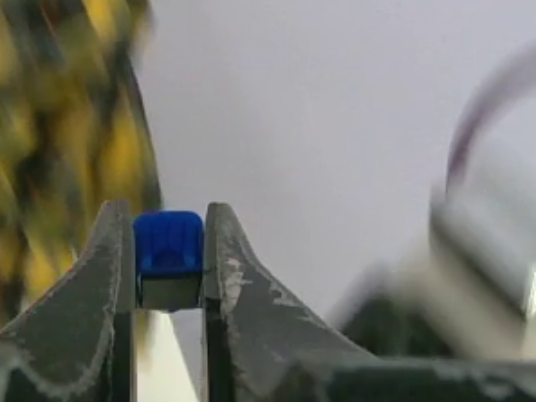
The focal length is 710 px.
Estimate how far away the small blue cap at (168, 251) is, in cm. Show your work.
Actual size ≈ 1.2 cm
Edge pixels: (168, 211), (168, 276)
Size in the image = 276 - 211 = 65 px
Depth = focal length * actual size / size in the image = 710 * 1.2 / 65 = 13.1 cm
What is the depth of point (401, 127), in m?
0.796
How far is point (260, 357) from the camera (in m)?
0.072
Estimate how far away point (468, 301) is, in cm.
22.7
